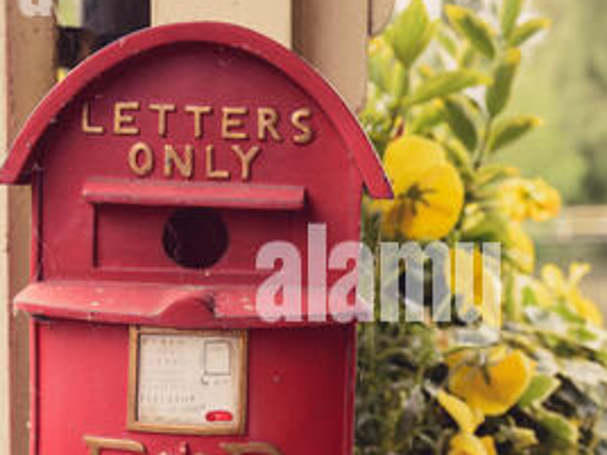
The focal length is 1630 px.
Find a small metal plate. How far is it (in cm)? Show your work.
Pixel: (186, 381)
Edges: (130, 379), (245, 383)
Size in the image = √((245 - 130)² + (383 - 379)²) = 115 px
Physical size ≈ 5.7 cm
Distance = focal length · physical size / size in the image = 1630 · 5.7 / 115 = 80.8 cm
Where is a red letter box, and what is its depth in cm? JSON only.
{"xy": [186, 299], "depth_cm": 78.1}
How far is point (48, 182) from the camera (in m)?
0.814
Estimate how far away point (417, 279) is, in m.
0.981
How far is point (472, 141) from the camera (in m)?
1.045
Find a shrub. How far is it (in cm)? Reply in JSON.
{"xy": [485, 390], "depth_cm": 98.5}
